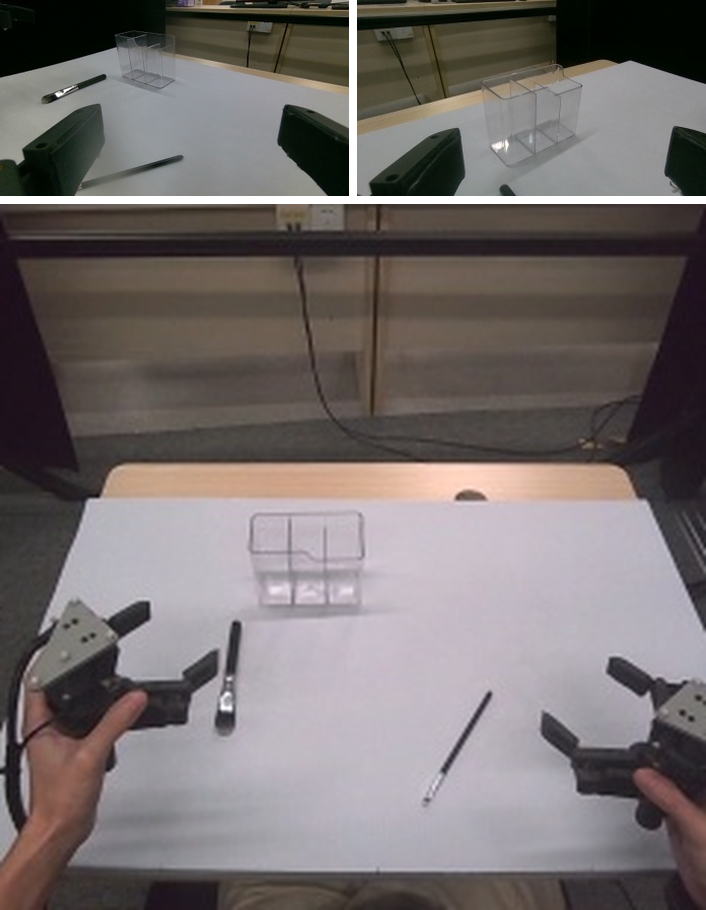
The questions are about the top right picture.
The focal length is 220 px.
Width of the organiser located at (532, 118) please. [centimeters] Approximately 13.5 cm.
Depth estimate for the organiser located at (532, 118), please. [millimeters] Roughly 273 mm.
